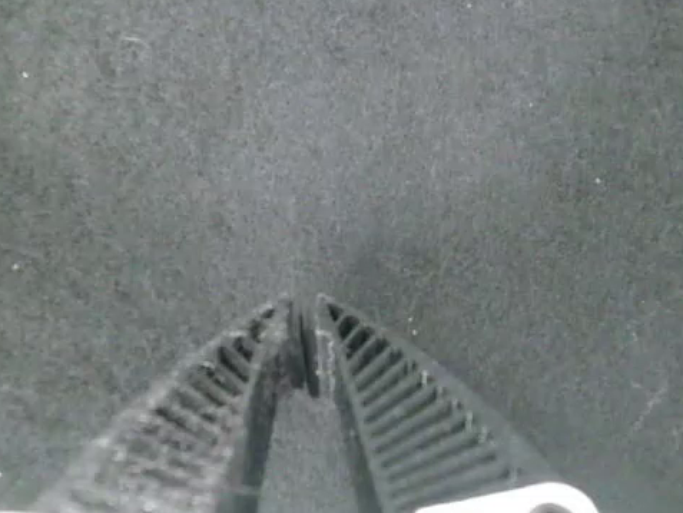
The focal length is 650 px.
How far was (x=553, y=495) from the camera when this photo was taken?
0.077 m

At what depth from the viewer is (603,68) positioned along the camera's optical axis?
0.151 m

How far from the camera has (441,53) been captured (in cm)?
14.9

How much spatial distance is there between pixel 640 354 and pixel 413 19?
9.4cm

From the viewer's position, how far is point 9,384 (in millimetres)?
144

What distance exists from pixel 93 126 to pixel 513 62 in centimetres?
9.7

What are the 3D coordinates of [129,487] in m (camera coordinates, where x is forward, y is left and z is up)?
(0.081, 0.026, -0.028)

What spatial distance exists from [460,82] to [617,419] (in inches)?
3.36

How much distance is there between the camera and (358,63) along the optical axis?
0.486ft

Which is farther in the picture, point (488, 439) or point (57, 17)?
point (57, 17)

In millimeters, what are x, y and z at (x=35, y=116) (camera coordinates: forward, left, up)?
(145, 68, 31)

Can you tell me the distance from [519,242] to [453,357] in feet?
0.100

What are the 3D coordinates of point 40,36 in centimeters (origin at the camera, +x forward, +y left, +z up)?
(14.5, 6.7, 4.9)

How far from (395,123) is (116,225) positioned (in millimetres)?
67

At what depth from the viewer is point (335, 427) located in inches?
5.74

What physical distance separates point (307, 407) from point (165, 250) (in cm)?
4.7

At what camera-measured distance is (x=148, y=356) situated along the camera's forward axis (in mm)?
146

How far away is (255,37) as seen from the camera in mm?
147

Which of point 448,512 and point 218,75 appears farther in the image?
point 218,75

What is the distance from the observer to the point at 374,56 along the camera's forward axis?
14.8 cm

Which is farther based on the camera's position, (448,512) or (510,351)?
(510,351)
